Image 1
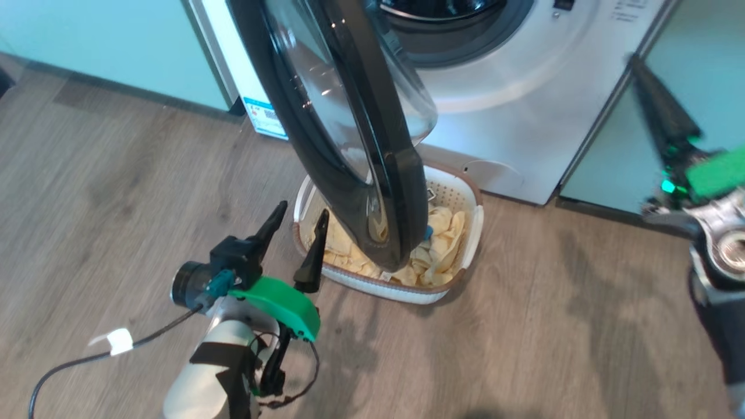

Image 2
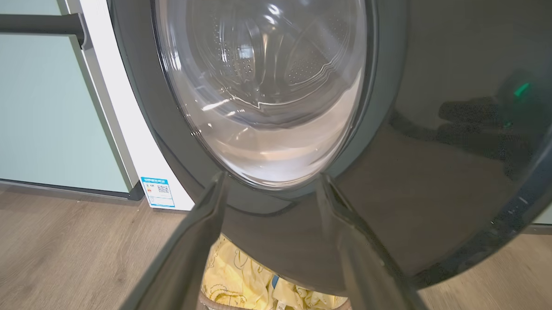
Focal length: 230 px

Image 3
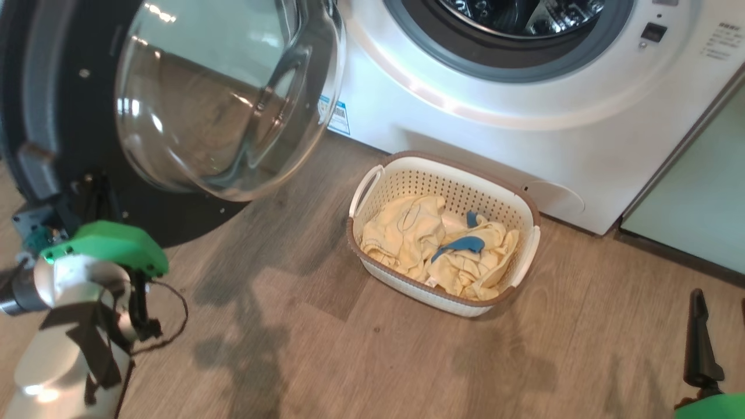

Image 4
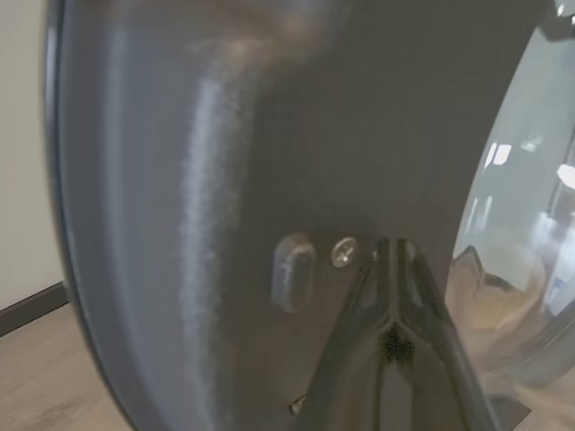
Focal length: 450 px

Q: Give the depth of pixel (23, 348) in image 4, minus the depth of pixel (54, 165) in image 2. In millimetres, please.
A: 313
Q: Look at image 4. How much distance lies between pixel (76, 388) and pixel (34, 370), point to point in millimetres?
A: 98
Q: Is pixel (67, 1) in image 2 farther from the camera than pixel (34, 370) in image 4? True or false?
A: False
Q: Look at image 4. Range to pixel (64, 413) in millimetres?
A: 725
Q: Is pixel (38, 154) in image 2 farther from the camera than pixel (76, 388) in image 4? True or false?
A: False
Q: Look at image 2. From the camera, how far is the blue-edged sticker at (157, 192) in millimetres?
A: 595
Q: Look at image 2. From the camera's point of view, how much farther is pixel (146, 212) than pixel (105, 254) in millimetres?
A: 102
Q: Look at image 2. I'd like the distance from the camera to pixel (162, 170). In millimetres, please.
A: 543
